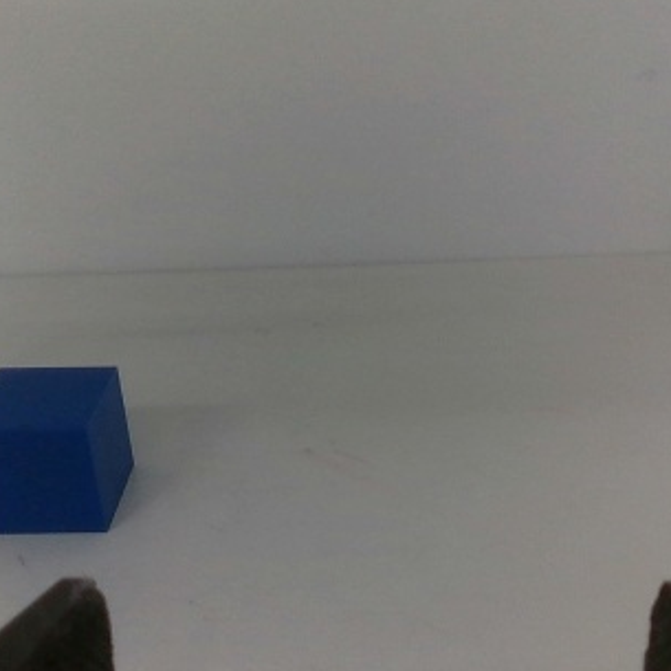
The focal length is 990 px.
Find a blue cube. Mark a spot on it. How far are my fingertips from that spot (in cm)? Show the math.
Where the fingertips would meet: at (383, 643), depth: about 11.9 cm
Blue cube: at (47, 452), depth: about 39.1 cm
Ahead = object depth - fingertip depth = 39.1 - 11.9 = 27.2 cm
Right of the fingertips: about -11.7 cm
Down from the fingertips: about -0.3 cm
Straight-line distance = sqrt(ahead^2 + right^2 + down^2) = sqrt(27.2^2 + (-11.7)^2 + (-0.3)^2) = 29.6 cm
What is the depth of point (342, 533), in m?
0.406
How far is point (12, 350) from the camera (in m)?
0.557
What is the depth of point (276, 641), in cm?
35.5
